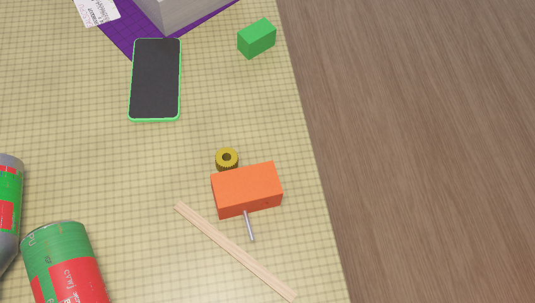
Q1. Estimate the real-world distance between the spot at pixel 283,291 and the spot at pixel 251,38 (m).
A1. 0.348

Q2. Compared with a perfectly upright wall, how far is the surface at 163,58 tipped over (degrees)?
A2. 90

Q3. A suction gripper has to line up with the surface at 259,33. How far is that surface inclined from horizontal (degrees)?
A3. 1

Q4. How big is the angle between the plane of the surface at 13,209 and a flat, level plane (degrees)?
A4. 74

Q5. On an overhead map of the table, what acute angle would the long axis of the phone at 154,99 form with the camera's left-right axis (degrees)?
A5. 86

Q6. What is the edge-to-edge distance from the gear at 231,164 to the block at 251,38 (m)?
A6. 0.159

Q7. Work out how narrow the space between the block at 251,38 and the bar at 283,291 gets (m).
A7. 0.238

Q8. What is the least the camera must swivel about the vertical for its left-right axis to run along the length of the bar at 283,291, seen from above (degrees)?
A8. 38

